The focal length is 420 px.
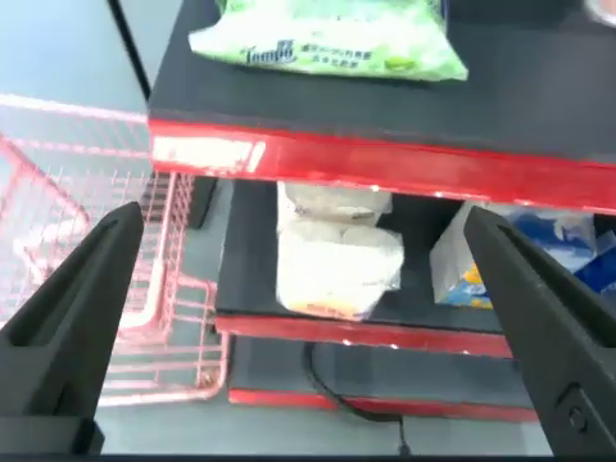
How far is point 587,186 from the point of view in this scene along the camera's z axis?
0.341 m

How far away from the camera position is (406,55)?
12.60 inches

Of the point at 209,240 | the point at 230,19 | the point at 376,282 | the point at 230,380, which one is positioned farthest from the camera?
the point at 209,240

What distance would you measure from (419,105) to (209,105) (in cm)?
16.4

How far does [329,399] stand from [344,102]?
0.885 metres

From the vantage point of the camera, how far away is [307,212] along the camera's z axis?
615 millimetres

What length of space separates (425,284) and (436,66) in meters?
0.490

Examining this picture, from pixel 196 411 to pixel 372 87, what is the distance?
0.999 m

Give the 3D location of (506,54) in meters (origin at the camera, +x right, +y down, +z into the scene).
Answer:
(0.172, -0.154, 0.381)

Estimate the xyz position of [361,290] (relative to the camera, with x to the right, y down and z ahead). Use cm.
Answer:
(7.4, 8.6, 61.0)

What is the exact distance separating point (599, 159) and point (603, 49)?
5.28 inches

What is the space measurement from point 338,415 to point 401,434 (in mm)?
167

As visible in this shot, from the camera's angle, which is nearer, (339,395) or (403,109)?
(403,109)

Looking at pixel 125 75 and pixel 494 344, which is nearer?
pixel 494 344

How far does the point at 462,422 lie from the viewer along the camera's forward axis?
3.869 feet

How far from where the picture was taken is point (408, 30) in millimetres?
309

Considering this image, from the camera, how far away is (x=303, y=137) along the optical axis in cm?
32.1

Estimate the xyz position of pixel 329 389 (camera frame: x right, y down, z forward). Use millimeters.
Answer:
(50, 395, 1047)

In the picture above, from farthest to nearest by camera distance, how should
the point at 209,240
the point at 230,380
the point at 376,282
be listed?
the point at 209,240, the point at 230,380, the point at 376,282

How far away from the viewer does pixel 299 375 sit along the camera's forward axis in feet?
3.512

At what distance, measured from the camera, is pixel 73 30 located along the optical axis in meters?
1.156

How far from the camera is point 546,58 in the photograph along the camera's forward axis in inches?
15.11

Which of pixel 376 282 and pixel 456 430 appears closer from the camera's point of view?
pixel 376 282
